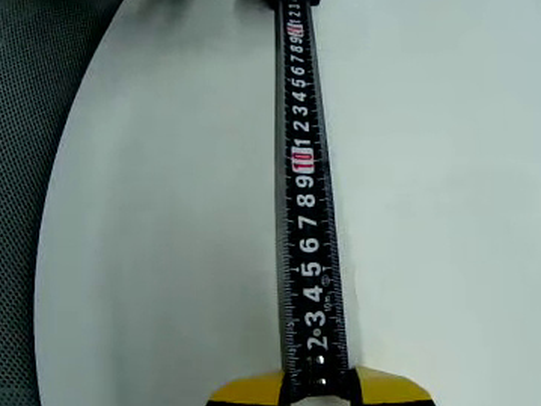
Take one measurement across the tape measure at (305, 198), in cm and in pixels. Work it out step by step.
Real span ≈ 2.4 cm
Opposite edges: (278, 200), (332, 197)
Apparent span = sqrt((332 - 278)^2 + (200 - 197)^2) = 54 px
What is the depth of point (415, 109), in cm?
16.2
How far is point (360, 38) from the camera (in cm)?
18.2
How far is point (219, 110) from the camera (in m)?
0.169
